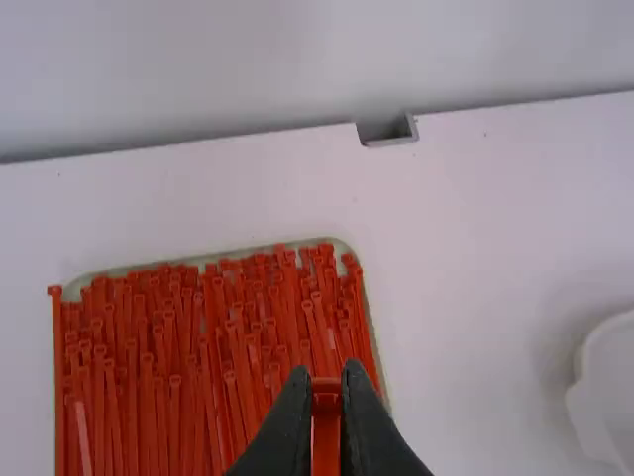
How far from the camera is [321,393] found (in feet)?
0.264

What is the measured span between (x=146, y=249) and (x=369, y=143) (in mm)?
243

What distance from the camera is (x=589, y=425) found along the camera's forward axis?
1.014 ft

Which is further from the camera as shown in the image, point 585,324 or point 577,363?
point 585,324

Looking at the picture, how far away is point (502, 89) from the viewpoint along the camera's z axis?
44.7cm

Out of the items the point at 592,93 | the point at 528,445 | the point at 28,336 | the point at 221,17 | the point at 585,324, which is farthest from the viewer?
the point at 592,93

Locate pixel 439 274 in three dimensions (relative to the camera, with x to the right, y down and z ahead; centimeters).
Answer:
(11.1, 3.1, 37.7)

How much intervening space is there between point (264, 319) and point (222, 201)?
0.399ft

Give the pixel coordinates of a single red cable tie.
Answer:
(325,441)

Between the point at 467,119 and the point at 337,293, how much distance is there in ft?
0.824

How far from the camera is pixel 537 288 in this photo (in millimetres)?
385

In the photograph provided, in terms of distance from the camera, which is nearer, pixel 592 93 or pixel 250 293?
pixel 250 293

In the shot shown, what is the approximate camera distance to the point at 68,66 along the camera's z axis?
29.8cm

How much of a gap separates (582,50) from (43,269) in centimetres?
57.4

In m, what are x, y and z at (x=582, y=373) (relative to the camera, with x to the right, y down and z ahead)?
(0.217, 0.111, 0.322)

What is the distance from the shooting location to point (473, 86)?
431mm

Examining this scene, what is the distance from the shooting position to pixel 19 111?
0.328 meters

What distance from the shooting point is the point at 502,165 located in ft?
1.383
